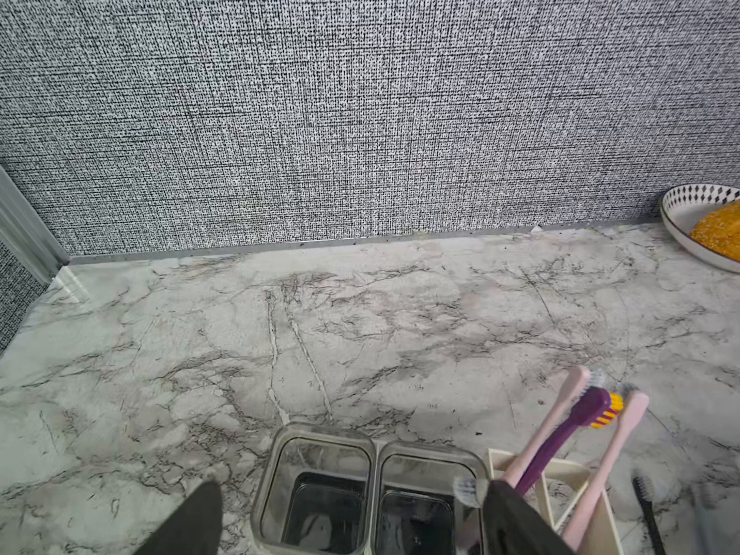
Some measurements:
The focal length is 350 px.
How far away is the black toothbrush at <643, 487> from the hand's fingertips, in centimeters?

About 36.9 cm.

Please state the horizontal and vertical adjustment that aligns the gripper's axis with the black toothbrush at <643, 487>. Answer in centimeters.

27.3 cm right / 19.9 cm down.

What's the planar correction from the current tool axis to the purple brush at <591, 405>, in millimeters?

132 mm right / 43 mm down.

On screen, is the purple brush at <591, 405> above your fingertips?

Yes.

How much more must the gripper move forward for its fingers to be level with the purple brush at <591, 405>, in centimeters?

About 8.0 cm.

